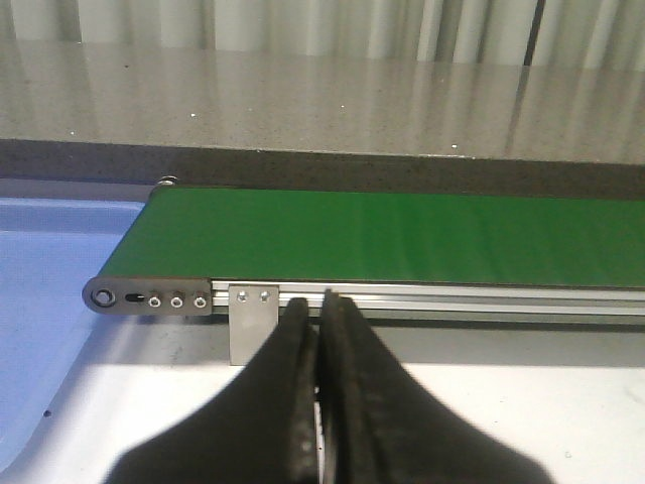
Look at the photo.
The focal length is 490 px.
How far into the scene is the spot at column 417, row 204, counting from the camera?
Answer:
About 17.5 in.
Find the depth of the spot at column 188, row 173.
Answer:
About 19.6 in from the camera.
Give the depth of the spot at column 371, row 390 relative to the camera.
Answer:
The depth is 3.0 in.
Distance from camera to the spot at column 357, row 231: does it exceed 6 in? Reply YES or NO.
Answer:
YES
